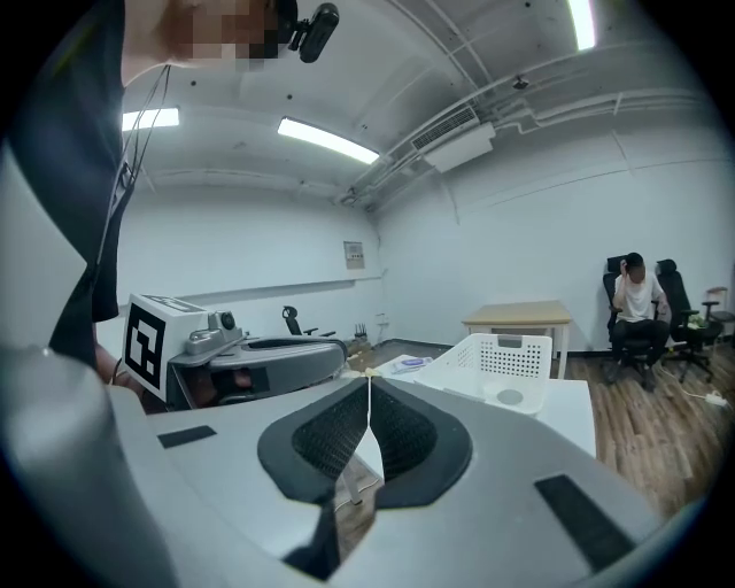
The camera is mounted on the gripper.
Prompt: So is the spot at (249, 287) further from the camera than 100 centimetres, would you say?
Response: Yes

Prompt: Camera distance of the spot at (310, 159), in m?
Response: Roughly 2.218 metres

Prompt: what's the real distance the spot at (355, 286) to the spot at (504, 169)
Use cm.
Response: Roughly 314.6 centimetres

